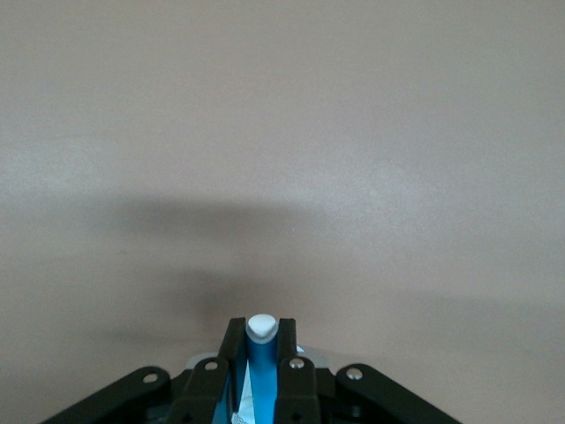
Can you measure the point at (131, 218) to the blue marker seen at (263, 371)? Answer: 20.2 cm or so.
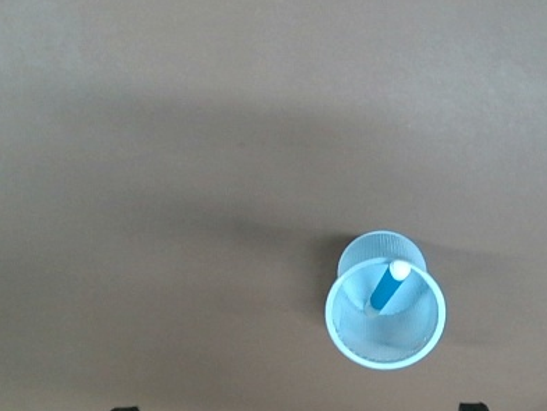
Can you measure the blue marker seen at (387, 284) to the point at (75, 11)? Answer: 36.4 cm or so.
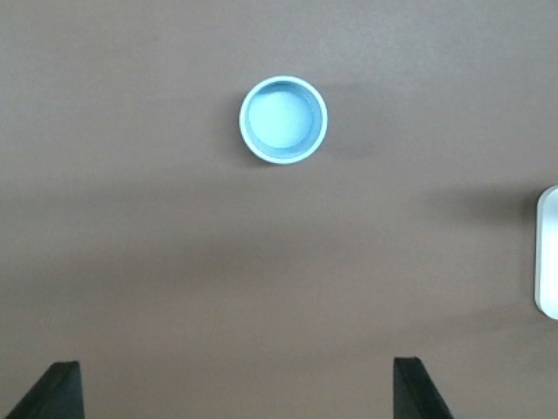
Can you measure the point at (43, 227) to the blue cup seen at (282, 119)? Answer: 33.2 cm or so.
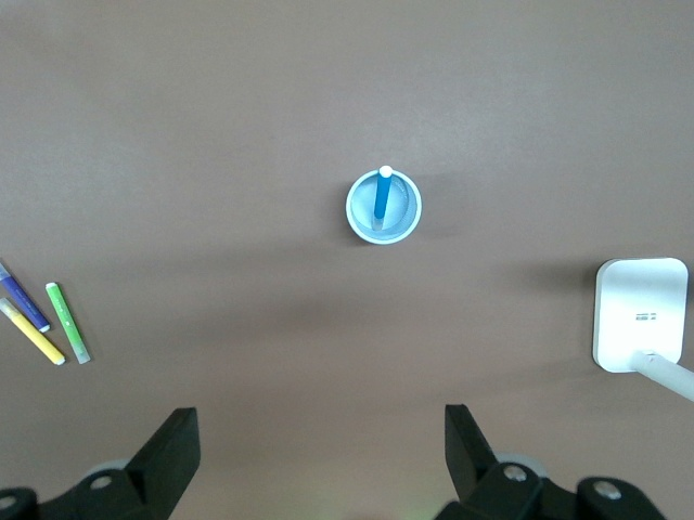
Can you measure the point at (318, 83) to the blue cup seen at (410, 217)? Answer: 22.7 cm or so.
